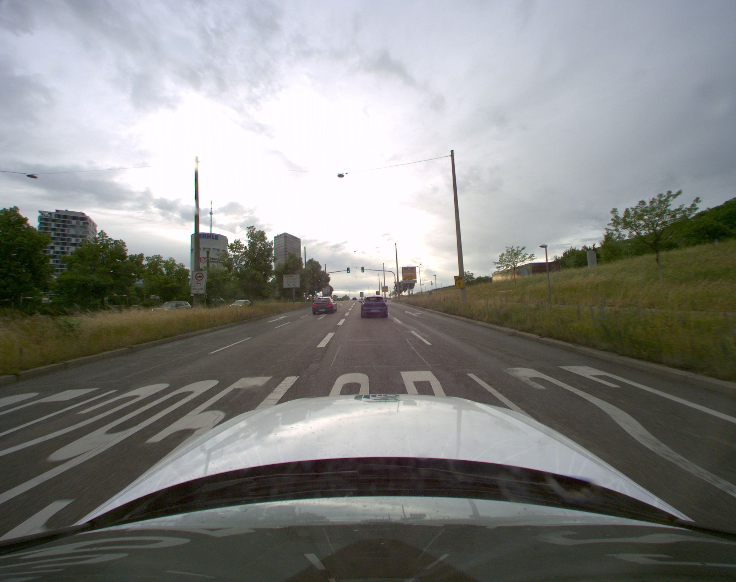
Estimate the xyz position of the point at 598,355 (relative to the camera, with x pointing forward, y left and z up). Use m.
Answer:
(6.16, -5.05, -1.46)

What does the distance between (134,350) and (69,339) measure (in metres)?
1.60

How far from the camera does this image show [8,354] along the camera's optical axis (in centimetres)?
688

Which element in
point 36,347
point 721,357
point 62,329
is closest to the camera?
point 721,357

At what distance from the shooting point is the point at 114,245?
34238mm

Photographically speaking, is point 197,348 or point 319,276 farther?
point 319,276

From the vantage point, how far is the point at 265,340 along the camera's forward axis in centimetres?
1035

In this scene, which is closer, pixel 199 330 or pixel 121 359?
pixel 121 359

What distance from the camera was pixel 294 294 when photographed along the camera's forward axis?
141ft

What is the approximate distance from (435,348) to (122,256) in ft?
138

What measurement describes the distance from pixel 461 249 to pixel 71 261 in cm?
4299

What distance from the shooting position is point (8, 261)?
23.7 meters

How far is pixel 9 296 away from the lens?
84.3 feet

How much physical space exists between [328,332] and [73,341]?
25.5 ft

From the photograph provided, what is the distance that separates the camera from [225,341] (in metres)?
10.4

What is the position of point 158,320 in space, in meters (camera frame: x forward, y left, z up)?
(12.56, 9.82, -1.40)

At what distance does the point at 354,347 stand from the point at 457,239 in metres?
15.2

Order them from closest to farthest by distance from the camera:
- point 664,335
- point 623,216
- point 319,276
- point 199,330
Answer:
point 664,335 < point 199,330 < point 623,216 < point 319,276

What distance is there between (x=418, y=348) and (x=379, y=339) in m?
1.82

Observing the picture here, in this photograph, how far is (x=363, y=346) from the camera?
7973mm

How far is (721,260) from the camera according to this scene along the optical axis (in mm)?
16971

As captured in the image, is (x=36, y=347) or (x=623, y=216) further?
(x=623, y=216)

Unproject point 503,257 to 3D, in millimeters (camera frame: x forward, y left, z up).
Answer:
(29341, -13865, 3320)
